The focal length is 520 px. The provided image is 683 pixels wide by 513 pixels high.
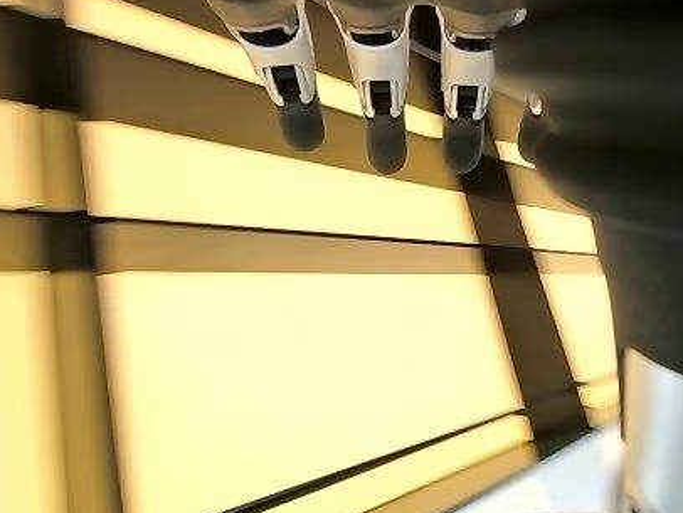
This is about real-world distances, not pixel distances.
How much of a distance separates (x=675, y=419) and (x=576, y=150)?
0.050m

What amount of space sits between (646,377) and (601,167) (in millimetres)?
39

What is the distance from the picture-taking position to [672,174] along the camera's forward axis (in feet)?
0.190

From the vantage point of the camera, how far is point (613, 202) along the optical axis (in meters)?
0.064

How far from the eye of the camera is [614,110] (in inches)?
2.35

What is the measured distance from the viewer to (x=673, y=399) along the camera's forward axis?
0.258 ft

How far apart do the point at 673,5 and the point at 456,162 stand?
0.137m

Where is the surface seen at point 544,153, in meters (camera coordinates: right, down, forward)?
(0.029, -0.015, 0.072)

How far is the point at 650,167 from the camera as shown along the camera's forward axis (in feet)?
0.196

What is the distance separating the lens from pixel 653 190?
0.195 ft

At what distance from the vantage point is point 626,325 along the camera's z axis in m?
0.079

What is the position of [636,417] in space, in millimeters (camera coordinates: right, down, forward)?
(53, 29, 88)

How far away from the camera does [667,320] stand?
7.1 centimetres

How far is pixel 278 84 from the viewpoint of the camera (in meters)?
0.151

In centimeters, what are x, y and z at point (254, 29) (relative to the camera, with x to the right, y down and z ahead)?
(-1.8, -4.8, 11.6)
